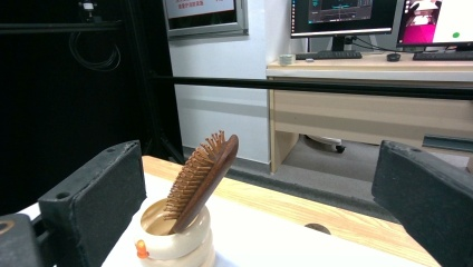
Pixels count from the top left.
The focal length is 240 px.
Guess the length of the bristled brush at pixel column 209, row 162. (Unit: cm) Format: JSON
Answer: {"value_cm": 11.0}
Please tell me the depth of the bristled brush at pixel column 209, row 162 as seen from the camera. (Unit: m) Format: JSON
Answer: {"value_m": 0.246}
